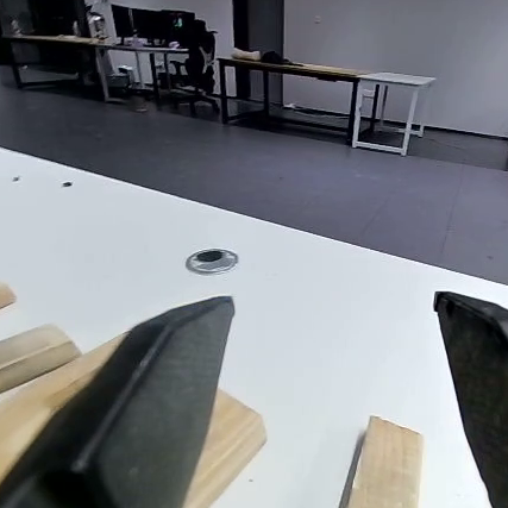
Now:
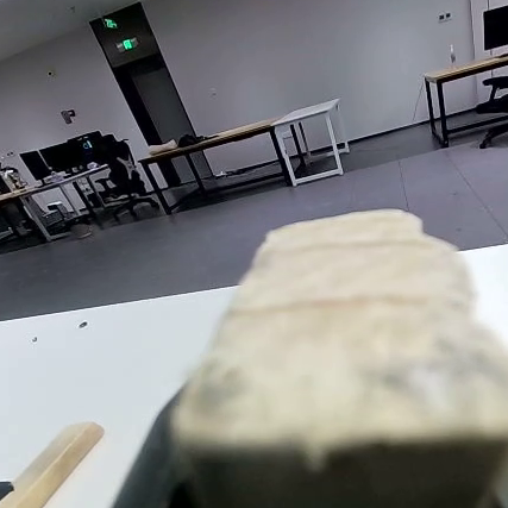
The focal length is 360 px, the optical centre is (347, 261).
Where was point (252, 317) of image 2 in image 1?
moved
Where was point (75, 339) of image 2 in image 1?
[54, 198]
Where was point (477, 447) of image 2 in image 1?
on the gripper
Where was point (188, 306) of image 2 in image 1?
[174, 215]
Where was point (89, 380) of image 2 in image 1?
[42, 245]
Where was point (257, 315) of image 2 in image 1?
moved
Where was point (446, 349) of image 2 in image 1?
moved
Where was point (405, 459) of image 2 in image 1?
out of view
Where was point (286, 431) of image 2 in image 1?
out of view
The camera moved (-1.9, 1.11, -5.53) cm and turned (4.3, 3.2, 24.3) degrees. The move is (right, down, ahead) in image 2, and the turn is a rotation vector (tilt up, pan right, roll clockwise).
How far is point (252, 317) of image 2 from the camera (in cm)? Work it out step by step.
Same point in image 1: it moved, so can't triangulate
Estimated depth ≈ 8.0 cm
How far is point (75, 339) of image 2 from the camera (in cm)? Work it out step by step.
Same point in image 1: (54, 198)
Lens distortion: small
Corrected for the turn = (54, 198) rotated by (-4.3, -3.2, -24.3) degrees = (24, 359)
Shift in x = 24 − 75 = -51 px
Pixels from centre = 24 − 347 = -323 px
Depth = (focal length × move right − pixels from centre × move ahead) / shift = (360 × (-1.9) − (-323) × (-5.53)) / (-51) = (-684 − 1786.19) / (-51) = -2470.19 / (-51) = 48.4 cm
